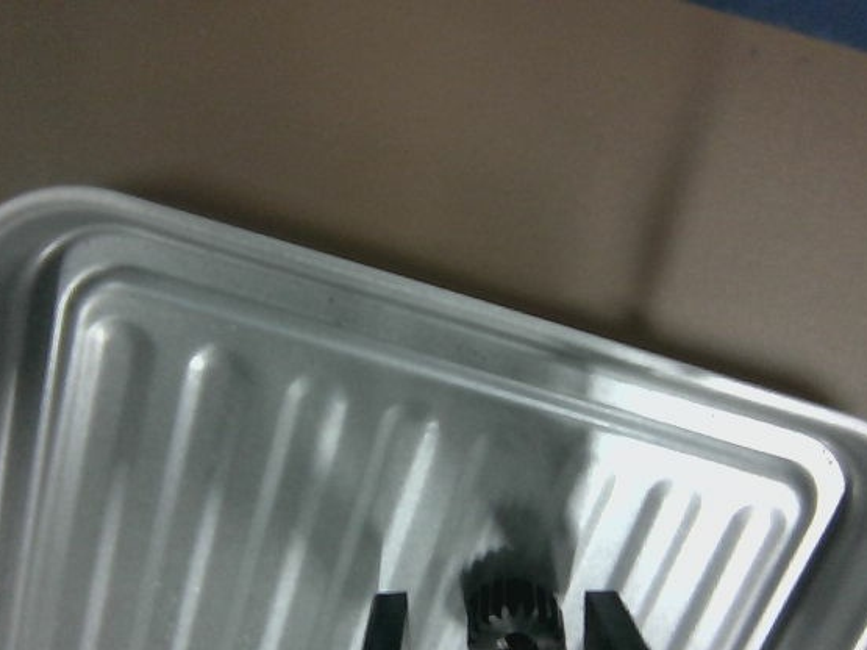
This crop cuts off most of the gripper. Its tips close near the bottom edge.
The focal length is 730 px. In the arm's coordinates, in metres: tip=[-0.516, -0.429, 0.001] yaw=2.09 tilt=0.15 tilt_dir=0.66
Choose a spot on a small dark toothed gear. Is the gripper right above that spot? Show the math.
Small dark toothed gear: pixel (517, 647)
Going straight down, the gripper lands at: (495, 636)
Offset right in the image ≈ 0.004 m
Offset up in the image ≈ 0.000 m
Image right, in the arm's axes = (cos(yaw), sin(yaw)) = (cos(2.09), sin(2.09)) = (-0.496, 0.868)
Image up, in the arm's axes = (-sin(yaw), cos(yaw)) = (-0.868, -0.496)
Move = offset right * image right + offset up * image up = 0.004 * (-0.496, 0.868) + 0.000 * (-0.868, -0.496) = (-0.002, 0.003) m
New position = tip + move = (-0.516, -0.429) + (-0.002, 0.003) = (-0.518, -0.426) m
Distance to move = sqrt((-0.002)^2 + 0.003^2) = 0.004 m
Lined up (within 0.02 m)? 0.004 < 0.02, so yes
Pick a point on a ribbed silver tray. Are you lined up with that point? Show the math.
Ribbed silver tray: pixel (217, 433)
Going straight down, the gripper lands at: (495, 636)
Offset right in the image ≈ -0.057 m
Offset up in the image ≈ 0.049 m
Image right, in the arm's axes = (cos(yaw), sin(yaw)) = (cos(2.09), sin(2.09)) = (-0.496, 0.868)
Image up, in the arm's axes = (-sin(yaw), cos(yaw)) = (-0.868, -0.496)
Move = offset right * image right + offset up * image up = -0.057 * (-0.496, 0.868) + 0.049 * (-0.868, -0.496) = (-0.014, -0.074) m
New position = tip + move = (-0.516, -0.429) + (-0.014, -0.074) = (-0.530, -0.503) m
Distance to move = sqrt((-0.014)^2 + (-0.074)^2) = 0.075 m
Lined up (within 0.02 m)? 0.075 >= 0.02, so no
